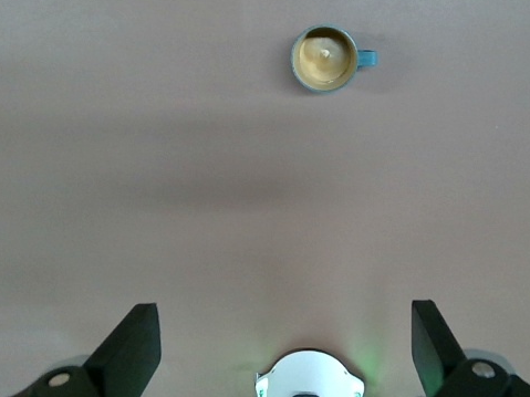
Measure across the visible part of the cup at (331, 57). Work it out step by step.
Actual size: about 8.9 cm
Endpoints: (311, 27), (347, 82)
Apparent size = sqrt((347 - 311)^2 + (82 - 27)^2) = 66 px
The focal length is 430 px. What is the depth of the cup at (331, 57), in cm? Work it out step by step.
Depth = focal length * actual size / apparent size = 430 * 8.9 / 66 = 58.0 cm
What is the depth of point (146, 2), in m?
0.606
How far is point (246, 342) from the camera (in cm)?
74.3
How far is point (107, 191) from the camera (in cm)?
68.3
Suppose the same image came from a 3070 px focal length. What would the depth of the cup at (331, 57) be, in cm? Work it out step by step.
Depth = focal length * actual size / apparent size = 3070 * 8.9 / 66 = 414.0 cm
